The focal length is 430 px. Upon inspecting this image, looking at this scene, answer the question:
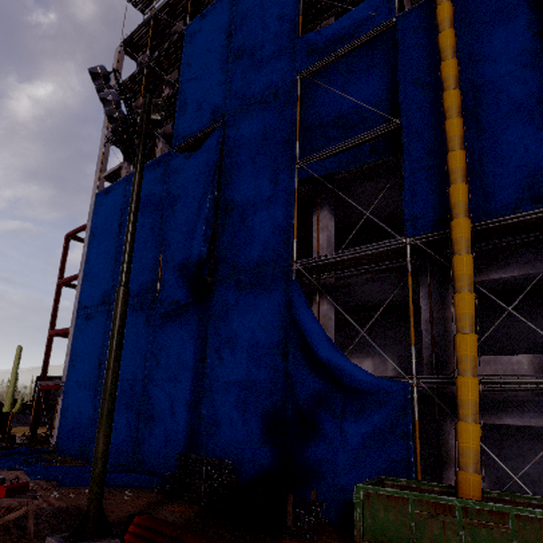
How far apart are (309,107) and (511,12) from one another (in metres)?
6.88

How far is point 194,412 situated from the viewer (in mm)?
16216

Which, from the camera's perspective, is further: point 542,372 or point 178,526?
point 542,372

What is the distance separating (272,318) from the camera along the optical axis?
1507 cm

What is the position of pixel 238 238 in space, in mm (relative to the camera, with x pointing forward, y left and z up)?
(17300, 1390, 1274)

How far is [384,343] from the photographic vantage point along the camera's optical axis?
18557mm

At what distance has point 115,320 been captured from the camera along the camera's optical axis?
1007 centimetres

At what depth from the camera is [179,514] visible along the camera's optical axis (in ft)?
38.0

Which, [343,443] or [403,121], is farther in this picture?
[403,121]

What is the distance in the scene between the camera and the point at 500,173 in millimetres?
11657

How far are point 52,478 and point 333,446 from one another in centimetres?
1041

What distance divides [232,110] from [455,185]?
11.8m

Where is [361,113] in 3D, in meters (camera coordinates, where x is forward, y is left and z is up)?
(15.72, -3.08, 5.51)

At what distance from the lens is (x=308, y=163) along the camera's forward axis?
53.1 ft

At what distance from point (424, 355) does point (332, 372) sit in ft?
9.75

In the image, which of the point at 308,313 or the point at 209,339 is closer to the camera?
the point at 308,313

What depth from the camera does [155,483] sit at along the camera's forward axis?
596 inches

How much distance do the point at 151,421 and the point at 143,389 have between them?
62.7 inches

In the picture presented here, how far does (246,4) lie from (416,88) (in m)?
11.9

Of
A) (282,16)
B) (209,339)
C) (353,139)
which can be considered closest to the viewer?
(353,139)

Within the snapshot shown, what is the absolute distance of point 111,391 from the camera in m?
9.57

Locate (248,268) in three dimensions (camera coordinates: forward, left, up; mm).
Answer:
(16497, 966, 85)

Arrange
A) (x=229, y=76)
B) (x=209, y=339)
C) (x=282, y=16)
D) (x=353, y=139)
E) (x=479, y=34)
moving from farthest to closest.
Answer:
1. (x=229, y=76)
2. (x=282, y=16)
3. (x=209, y=339)
4. (x=353, y=139)
5. (x=479, y=34)
